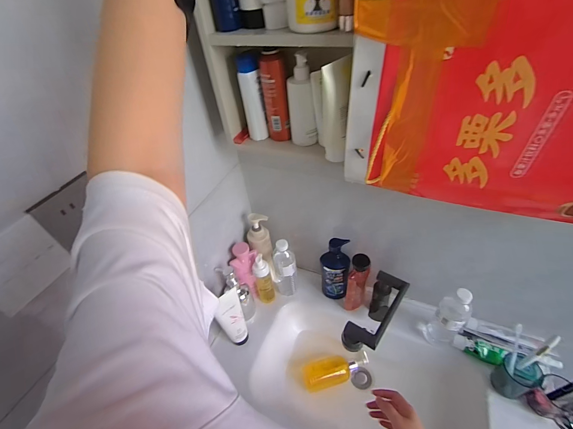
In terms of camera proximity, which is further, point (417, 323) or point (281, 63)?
point (417, 323)

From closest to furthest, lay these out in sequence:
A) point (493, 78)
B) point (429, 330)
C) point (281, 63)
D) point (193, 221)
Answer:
point (493, 78) < point (281, 63) < point (193, 221) < point (429, 330)

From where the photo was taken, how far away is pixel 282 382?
0.789 m

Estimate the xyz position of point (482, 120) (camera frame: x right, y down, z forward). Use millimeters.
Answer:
(241, -115, 350)

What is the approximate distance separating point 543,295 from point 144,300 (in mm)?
1188

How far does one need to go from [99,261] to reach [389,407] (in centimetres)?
52.7

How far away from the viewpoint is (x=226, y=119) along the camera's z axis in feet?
1.824

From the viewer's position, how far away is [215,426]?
19.2cm

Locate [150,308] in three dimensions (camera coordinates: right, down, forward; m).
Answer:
(-0.084, 0.058, 0.177)

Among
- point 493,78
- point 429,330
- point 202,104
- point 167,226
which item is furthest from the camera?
point 429,330

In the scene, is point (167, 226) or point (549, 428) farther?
point (549, 428)

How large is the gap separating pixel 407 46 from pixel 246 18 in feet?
0.853

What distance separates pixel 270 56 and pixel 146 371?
0.478 metres

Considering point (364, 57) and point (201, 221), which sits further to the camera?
point (201, 221)

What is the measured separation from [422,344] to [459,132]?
61.0 cm

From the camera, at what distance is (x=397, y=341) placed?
792mm

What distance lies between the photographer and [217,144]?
637mm

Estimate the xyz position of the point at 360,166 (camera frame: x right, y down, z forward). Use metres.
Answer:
(0.122, -0.079, 0.471)

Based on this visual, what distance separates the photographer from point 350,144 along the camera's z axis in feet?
1.461

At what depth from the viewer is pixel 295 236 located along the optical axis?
91.3 centimetres

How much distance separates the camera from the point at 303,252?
3.061 feet

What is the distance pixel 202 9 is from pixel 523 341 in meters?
0.974

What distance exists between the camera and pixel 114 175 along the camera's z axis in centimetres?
19.4
